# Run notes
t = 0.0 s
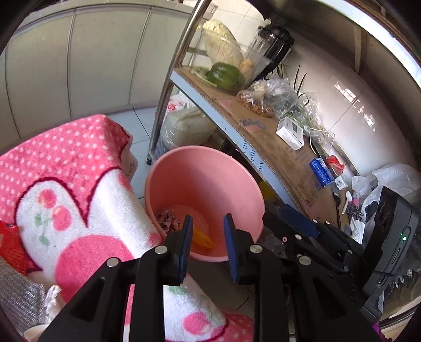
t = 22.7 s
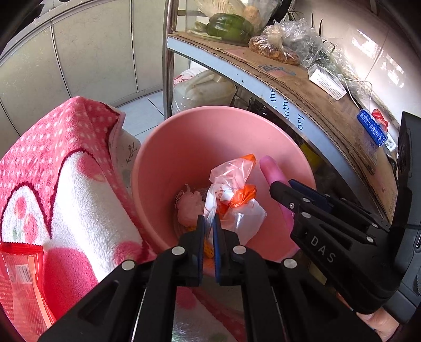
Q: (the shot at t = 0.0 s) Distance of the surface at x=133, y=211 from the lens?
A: 0.17 meters
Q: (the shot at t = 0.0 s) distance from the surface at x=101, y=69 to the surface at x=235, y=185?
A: 0.88 meters
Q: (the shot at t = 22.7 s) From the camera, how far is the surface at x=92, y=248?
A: 0.08 meters
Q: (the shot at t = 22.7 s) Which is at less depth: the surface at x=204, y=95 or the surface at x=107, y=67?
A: the surface at x=204, y=95
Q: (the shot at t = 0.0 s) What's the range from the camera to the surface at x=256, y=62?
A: 0.36 meters
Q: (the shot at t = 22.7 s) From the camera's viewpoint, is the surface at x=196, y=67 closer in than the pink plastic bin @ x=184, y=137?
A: no
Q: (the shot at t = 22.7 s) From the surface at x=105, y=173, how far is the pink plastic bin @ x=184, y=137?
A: 0.13 meters
